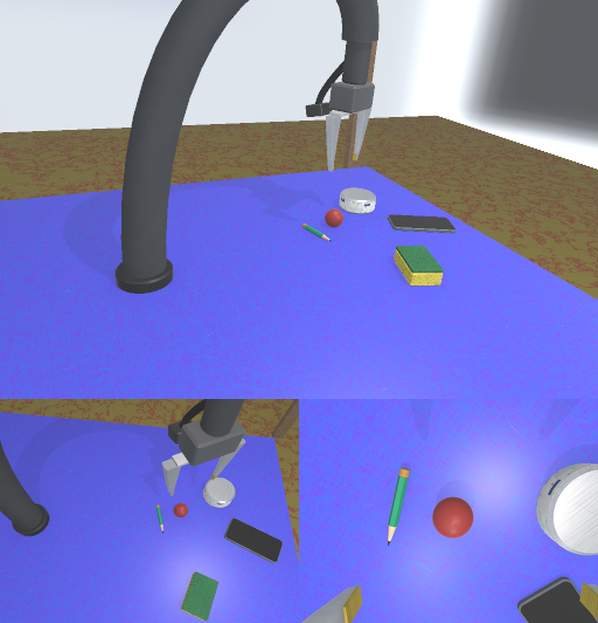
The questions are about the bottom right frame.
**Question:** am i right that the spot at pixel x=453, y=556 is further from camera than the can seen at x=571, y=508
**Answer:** yep

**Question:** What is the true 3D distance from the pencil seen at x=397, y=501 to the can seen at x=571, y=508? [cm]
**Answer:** about 16.2 cm

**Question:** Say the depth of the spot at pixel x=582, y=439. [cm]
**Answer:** about 21.6 cm

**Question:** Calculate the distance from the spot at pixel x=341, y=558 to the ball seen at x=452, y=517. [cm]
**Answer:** about 14.4 cm

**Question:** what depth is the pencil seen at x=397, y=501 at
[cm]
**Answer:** about 22.4 cm

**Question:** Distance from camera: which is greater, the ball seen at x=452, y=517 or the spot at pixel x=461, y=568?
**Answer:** the spot at pixel x=461, y=568

